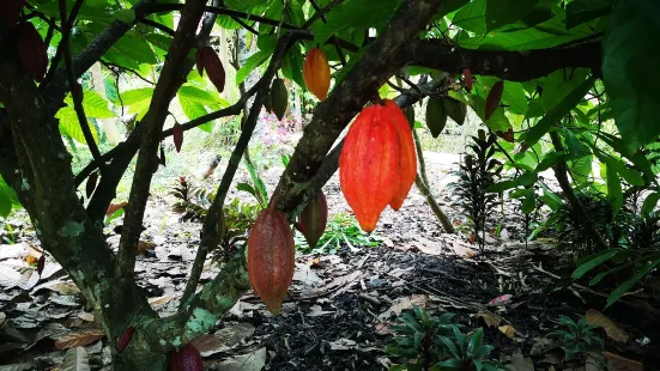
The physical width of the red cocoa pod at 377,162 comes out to 0.1 m.
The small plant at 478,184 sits 2.9 m from the camera.
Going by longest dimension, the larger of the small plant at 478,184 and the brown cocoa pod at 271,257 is the small plant.
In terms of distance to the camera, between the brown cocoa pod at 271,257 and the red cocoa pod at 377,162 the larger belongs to the brown cocoa pod.
